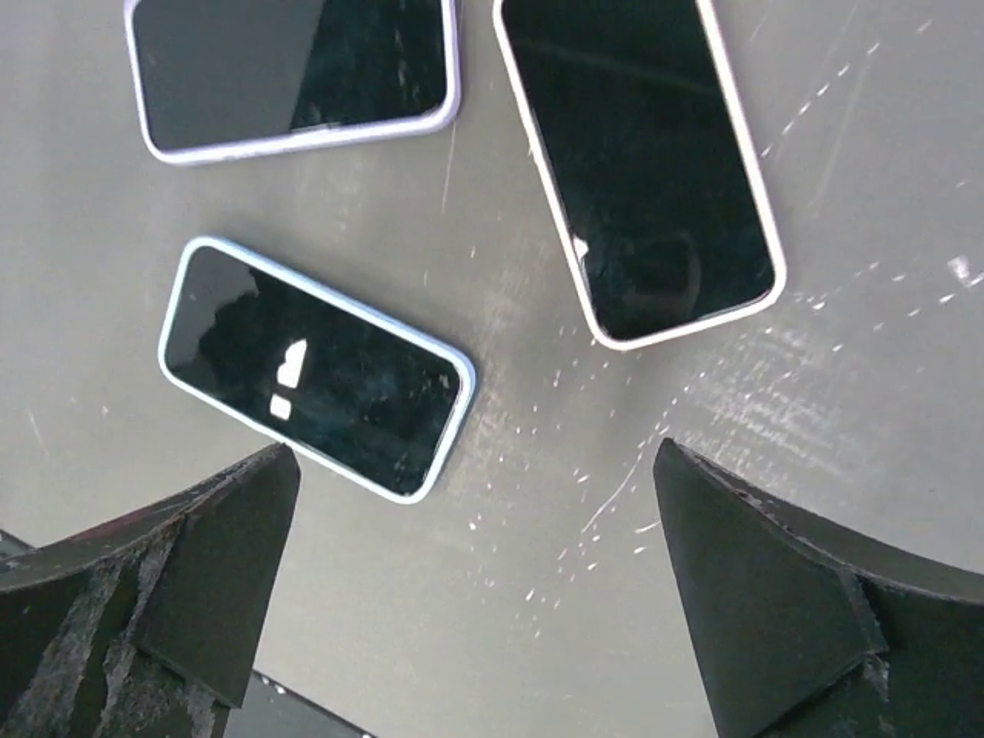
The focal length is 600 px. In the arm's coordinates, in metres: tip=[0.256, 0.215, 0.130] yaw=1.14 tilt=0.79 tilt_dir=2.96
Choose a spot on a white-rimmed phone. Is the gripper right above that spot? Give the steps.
White-rimmed phone: pixel (623, 83)
Spot straight below the gripper: (543, 391)
Error right in the image ≈ 0.030 m
Error up in the image ≈ 0.121 m
Image right, in the arm's axes = (cos(yaw), sin(yaw)) = (cos(1.14), sin(1.14)) = (0.418, 0.909)
Image up, in the arm's axes = (-sin(yaw), cos(yaw)) = (-0.909, 0.418)
Move = error right × image right + error up × image up = 0.030 × (0.418, 0.909) + 0.121 × (-0.909, 0.418) = (-0.097, 0.078) m
New position = tip + move = (0.256, 0.215) + (-0.097, 0.078) = (0.159, 0.293) m
Length of the move = √((-0.097)² + 0.078²) = 0.124 m
Lined up (within 0.02 m)? 0.124 ≥ 0.02, so no
